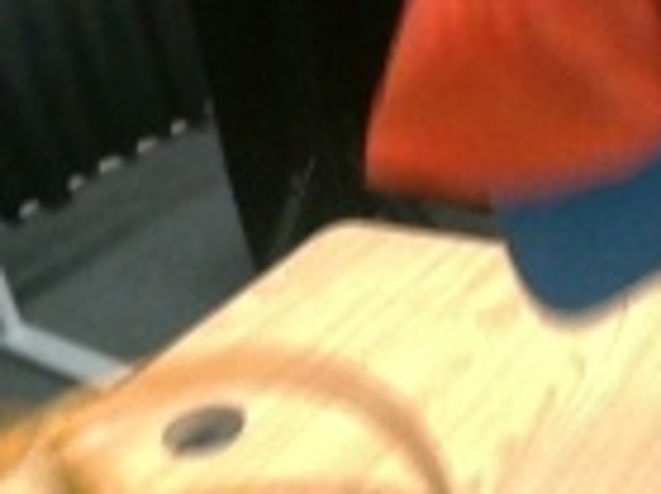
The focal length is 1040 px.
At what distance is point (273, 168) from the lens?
1743mm

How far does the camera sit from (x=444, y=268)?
71.8 cm

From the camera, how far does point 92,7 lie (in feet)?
8.42

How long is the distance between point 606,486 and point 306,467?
0.508 ft

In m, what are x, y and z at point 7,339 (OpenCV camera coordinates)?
(-0.616, 0.177, 1.935)

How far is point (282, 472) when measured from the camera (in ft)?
1.79

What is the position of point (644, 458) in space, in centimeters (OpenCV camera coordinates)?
(15.4, 10.4, 50.8)

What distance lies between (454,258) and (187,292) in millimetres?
1396

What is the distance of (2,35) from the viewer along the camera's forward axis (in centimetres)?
237.7

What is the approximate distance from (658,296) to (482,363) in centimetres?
12.1

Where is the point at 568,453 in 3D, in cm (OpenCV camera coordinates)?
(11.9, 10.5, 52.0)

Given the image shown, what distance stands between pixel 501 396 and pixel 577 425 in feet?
0.16

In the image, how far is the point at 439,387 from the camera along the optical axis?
59.3 cm

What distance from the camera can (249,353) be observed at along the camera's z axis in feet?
2.17

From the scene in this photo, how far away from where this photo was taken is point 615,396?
0.56m

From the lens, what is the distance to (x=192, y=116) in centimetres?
290.9
